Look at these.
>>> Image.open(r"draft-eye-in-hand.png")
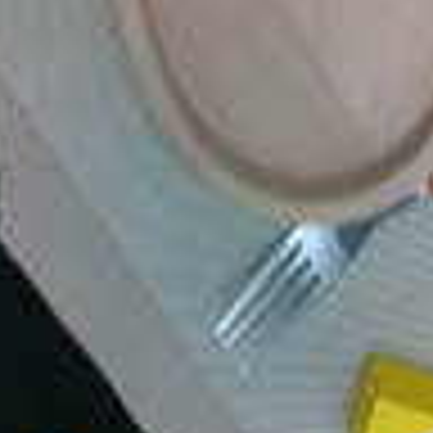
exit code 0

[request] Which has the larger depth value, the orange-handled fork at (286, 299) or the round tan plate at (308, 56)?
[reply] It would be the orange-handled fork.
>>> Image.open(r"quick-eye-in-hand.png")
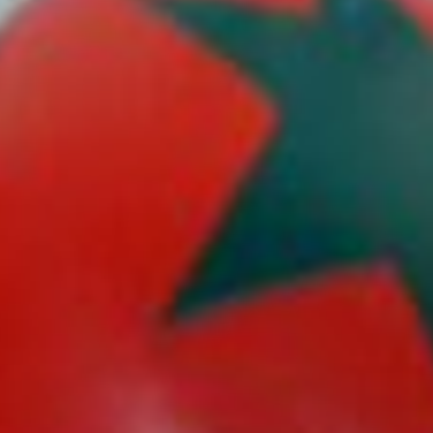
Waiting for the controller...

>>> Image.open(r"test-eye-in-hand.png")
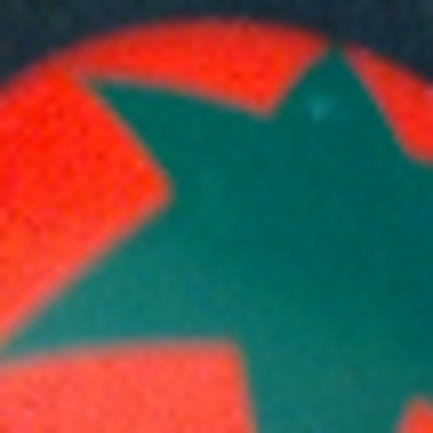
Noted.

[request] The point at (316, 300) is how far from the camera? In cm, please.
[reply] Roughly 3.7 centimetres from the viewpoint.
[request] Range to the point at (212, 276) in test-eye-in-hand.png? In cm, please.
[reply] Somewhere near 3.8 centimetres.
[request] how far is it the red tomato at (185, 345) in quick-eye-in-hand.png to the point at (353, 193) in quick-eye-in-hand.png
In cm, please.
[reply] Looks like 1.3 centimetres.
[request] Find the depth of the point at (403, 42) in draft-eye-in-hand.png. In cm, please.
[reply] 18.9 centimetres.
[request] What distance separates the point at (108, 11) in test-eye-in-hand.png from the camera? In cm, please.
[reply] Roughly 6.4 centimetres.
